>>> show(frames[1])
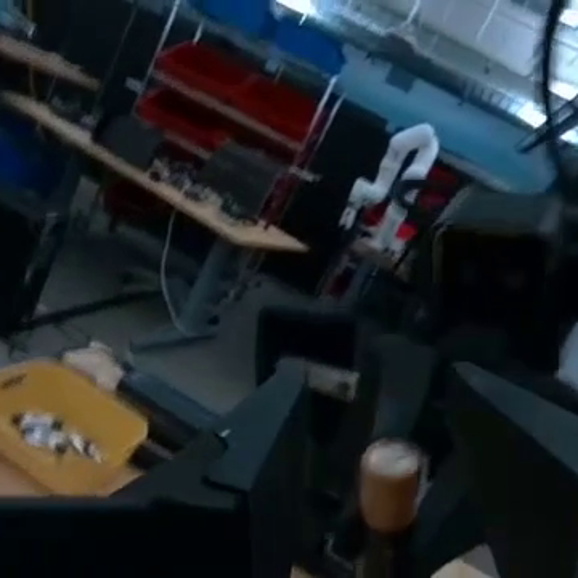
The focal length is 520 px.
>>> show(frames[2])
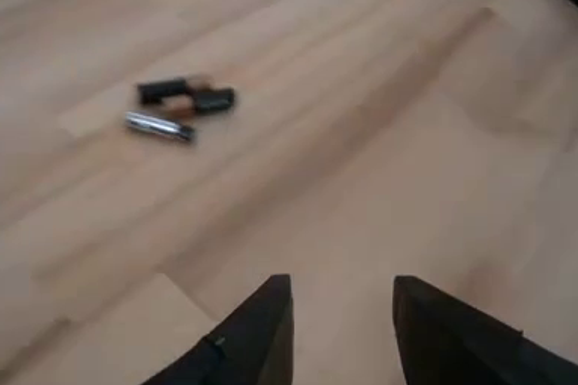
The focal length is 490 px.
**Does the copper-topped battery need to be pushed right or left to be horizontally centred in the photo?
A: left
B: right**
B

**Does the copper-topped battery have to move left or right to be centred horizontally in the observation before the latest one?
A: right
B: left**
B

